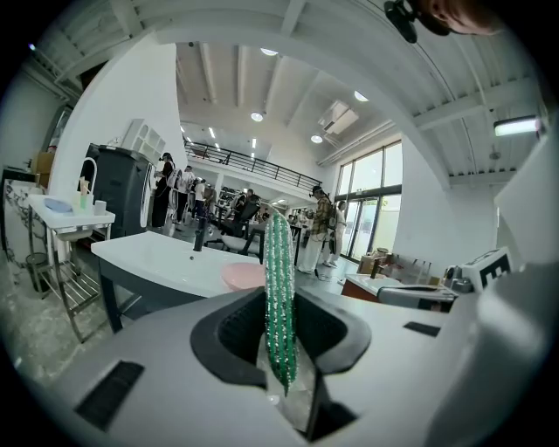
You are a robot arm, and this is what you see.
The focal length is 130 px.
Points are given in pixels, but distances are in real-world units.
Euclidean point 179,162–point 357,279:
486 cm.
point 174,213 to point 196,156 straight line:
356 cm.
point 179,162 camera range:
325 cm.
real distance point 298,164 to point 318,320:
689 cm.
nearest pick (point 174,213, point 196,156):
Point 174,213.
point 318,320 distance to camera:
7 cm.
